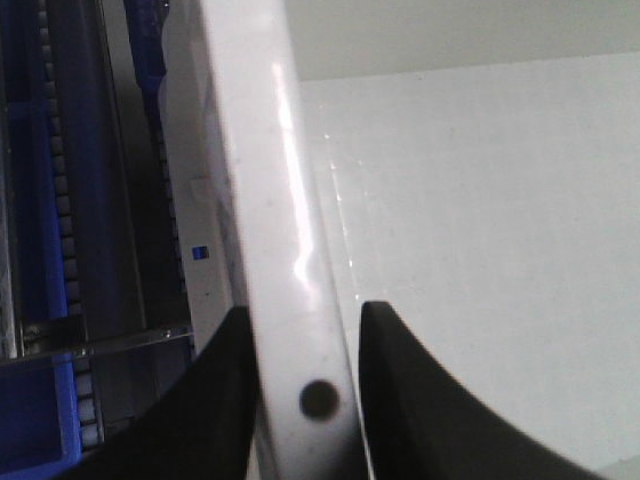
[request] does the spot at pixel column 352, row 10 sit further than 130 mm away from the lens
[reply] yes
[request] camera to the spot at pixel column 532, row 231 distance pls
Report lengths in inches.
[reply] 14.1 in
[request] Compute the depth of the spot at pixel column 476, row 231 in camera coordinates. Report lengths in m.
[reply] 0.348 m
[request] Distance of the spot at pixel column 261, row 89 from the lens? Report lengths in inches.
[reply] 4.0 in
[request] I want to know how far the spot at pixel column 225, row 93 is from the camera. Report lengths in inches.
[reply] 4.0 in
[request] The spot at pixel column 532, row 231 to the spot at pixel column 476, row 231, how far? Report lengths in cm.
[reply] 3.9 cm
